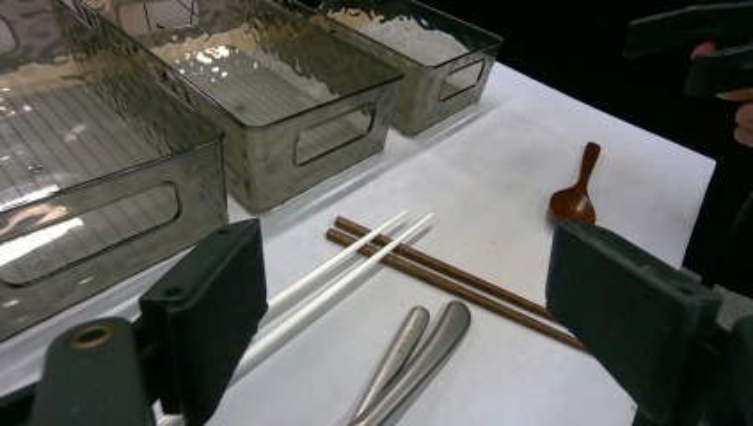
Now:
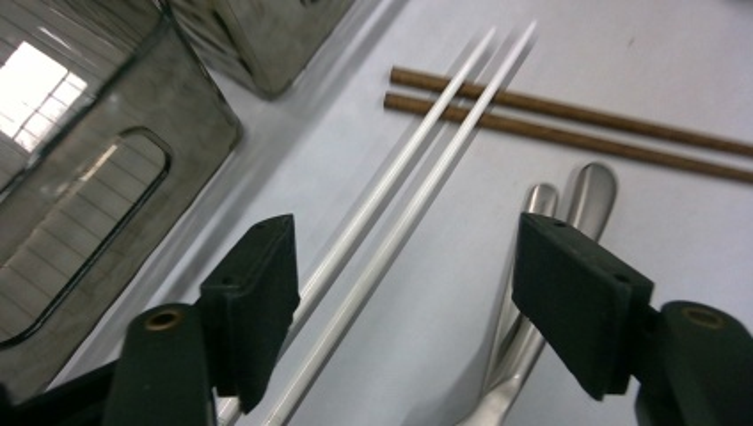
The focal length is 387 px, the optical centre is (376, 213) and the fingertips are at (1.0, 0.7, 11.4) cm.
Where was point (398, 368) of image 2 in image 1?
[277, 412]
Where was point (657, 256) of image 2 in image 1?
[494, 375]
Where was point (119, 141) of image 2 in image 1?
[155, 187]
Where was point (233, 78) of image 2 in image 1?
[234, 197]
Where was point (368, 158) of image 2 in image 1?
[304, 263]
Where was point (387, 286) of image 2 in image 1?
[289, 349]
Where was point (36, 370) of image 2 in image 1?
out of view
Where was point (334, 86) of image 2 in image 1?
[298, 218]
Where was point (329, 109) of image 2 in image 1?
[289, 229]
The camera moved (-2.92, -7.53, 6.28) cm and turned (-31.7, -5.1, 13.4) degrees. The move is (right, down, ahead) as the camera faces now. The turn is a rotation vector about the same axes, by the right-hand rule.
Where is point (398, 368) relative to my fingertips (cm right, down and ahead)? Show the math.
Same point in image 1: (277, 412)
Lens distortion: small
Without the rotation = (277, 412) rotated by (31.7, 5.1, -13.4) degrees = (342, 194)
Disparity in y = 194 - 368 = -174 px
Pixels from centre = 194 - 213 = -19 px
Depth = (focal length * move down - pixels from centre * move ahead) / disparity = (387 * (-7.53) - (-19) * 6.28) / (-174) = (-2914.11 - (-119.32)) / (-174) = -2794.79 / (-174) = 16.1 cm
Right of the camera = (x - centre x) * depth / focal length = (398 - 376) * 16.1 / 387 = 0.9 cm
Down from the camera = (y - centre y) * depth / focal length = (368 - 213) * 16.1 / 387 = 6.4 cm
Offset = (right, down, depth) - fingertips = (0.9, 6.4, 16.1) - (1.0, 0.7, 11.4) = (-0.1, 5.7, 4.7) cm
Between the fingers? no
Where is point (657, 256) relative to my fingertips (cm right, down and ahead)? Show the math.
Same point in image 1: (494, 375)
Lens distortion: small
Without the rotation = (494, 375) rotated by (31.7, 5.1, -13.4) degrees = (535, 120)
Disparity in y = 120 - 256 = -136 px
Pixels from centre = 120 - 213 = -93 px
Depth = (focal length * move down - pixels from centre * move ahead) / disparity = (387 * (-7.53) - (-93) * 6.28) / (-136) = (-2914.11 - (-584.04)) / (-136) = -2330.07 / (-136) = 17.1 cm
Right of the camera ≈ 12.6 cm
Down from the camera ≈ 1.9 cm
Offset = (right, down, depth) - fingertips = (12.6, 1.9, 17.1) - (1.0, 0.7, 11.4) = (11.6, 1.2, 5.7) cm
Between the fingers? no
